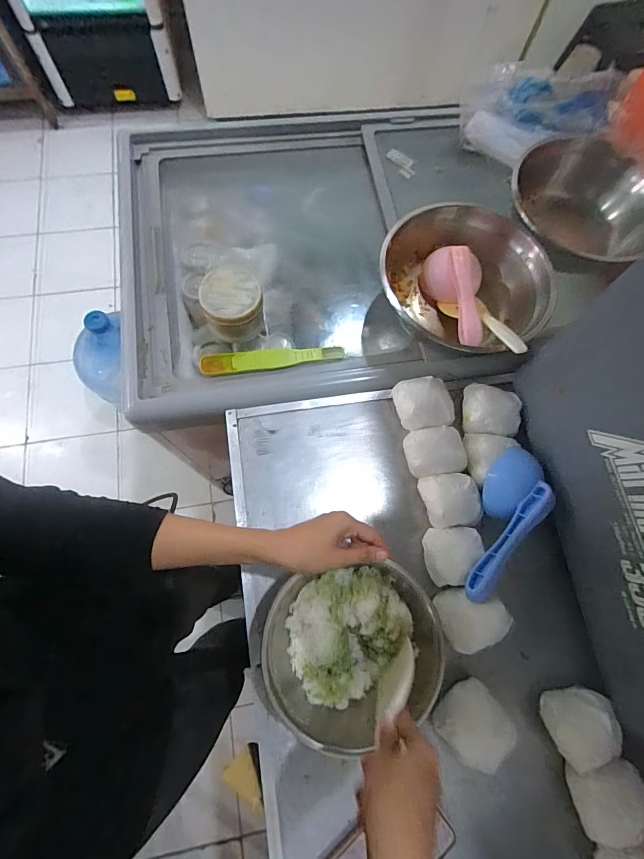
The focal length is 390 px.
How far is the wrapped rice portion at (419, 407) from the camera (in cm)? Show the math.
Edges: (393, 403), (453, 403)
Actual size: about 8.7 cm
Apparent size = 453 - 393 = 60 px
Distance from the camera = focal length * actual size / apparent size = 390 * 8.7 / 60 = 56.5 cm
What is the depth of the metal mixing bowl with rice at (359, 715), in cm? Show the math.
Edges: (359, 567), (359, 756)
Actual size: about 21.2 cm
Apparent size = 756 - 567 = 189 px
Distance from the camera = focal length * actual size / apparent size = 390 * 21.2 / 189 = 43.7 cm
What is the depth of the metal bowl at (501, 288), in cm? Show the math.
Edges: (380, 278), (555, 278)
Actual size: about 26.6 cm
Apparent size = 555 - 380 = 175 px
Distance from the camera = focal length * actual size / apparent size = 390 * 26.6 / 175 = 59.3 cm
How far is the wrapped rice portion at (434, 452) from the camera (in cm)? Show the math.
Edges: (405, 457), (464, 448)
Actual size: about 8.4 cm
Apparent size = sqrt((464 - 405)^2 + (457 - 448)^2) = 60 px
Distance from the camera = focal length * actual size / apparent size = 390 * 8.4 / 60 = 54.6 cm
